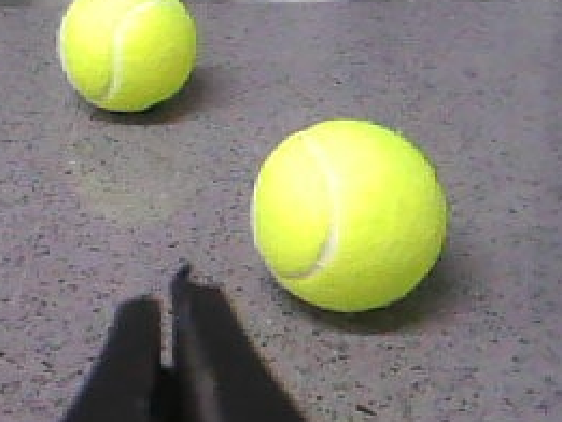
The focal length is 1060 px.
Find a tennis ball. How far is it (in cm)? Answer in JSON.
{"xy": [349, 207], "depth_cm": 35.1}
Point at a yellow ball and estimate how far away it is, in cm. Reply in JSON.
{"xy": [125, 39], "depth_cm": 50.1}
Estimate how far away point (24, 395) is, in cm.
34.7
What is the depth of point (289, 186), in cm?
36.4
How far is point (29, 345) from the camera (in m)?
0.370
